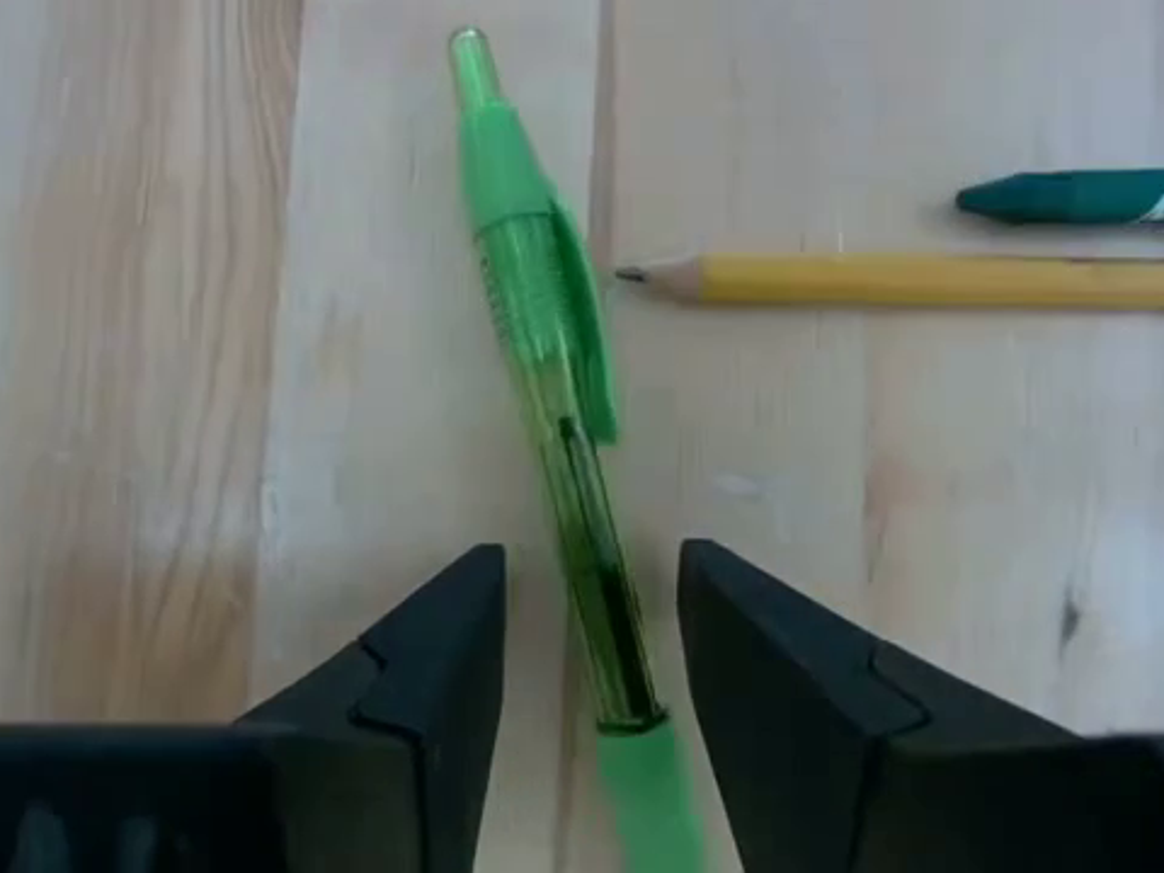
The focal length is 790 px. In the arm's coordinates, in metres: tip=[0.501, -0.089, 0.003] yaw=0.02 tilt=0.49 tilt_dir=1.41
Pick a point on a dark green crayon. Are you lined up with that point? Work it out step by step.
Dark green crayon: at (1128, 195)
Going straight down, the gripper lands at: (596, 581)
Gap right in the picture ≈ 0.079 m
Gap up in the picture ≈ 0.056 m
Picture right, in the arm's axes = (cos(yaw), sin(yaw)) = (cos(0.02), sin(0.02)) = (1.000, 0.020)
Picture up, in the arm's axes = (-sin(yaw), cos(yaw)) = (-0.020, 1.000)
Move = gap right × picture right + gap up × picture up = 0.079 × (1.000, 0.020) + 0.056 × (-0.020, 1.000) = (0.078, 0.058) m
Goal = tip + move = (0.501, -0.089) + (0.078, 0.058) = (0.579, -0.031) m
Length of the move = √(0.078² + 0.058²) = 0.097 m
Lined up (within 0.02 m)? 0.097 ≥ 0.02, so no
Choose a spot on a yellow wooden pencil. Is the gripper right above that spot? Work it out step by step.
Yellow wooden pencil: at (956, 284)
Going straight down, the gripper lands at: (596, 581)
Gap right in the picture ≈ 0.054 m
Gap up in the picture ≈ 0.043 m
Picture right, in the arm's axes = (cos(yaw), sin(yaw)) = (cos(0.02), sin(0.02)) = (1.000, 0.020)
Picture up, in the arm's axes = (-sin(yaw), cos(yaw)) = (-0.020, 1.000)
Move = gap right × picture right + gap up × picture up = 0.054 × (1.000, 0.020) + 0.043 × (-0.020, 1.000) = (0.053, 0.044) m
Goal = tip + move = (0.501, -0.089) + (0.053, 0.044) = (0.554, -0.045) m
Length of the move = √(0.053² + 0.044²) = 0.069 m
Lined up (within 0.02 m)? 0.069 ≥ 0.02, so no
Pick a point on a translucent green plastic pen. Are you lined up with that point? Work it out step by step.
Translucent green plastic pen: at (556, 391)
Going straight down, the gripper lands at: (596, 581)
Gap right in the picture ≈ -0.006 m
Gap up in the picture ≈ 0.025 m
Picture right, in the arm's axes = (cos(yaw), sin(yaw)) = (cos(0.02), sin(0.02)) = (1.000, 0.020)
Picture up, in the arm's axes = (-sin(yaw), cos(yaw)) = (-0.020, 1.000)
Move = gap right × picture right + gap up × picture up = -0.006 × (1.000, 0.020) + 0.025 × (-0.020, 1.000) = (-0.007, 0.025) m
Goal = tip + move = (0.501, -0.089) + (-0.007, 0.025) = (0.494, -0.064) m
Length of the move = √((-0.007)² + 0.025²) = 0.026 m
Lined up (within 0.02 m)? 0.026 ≥ 0.02, so no
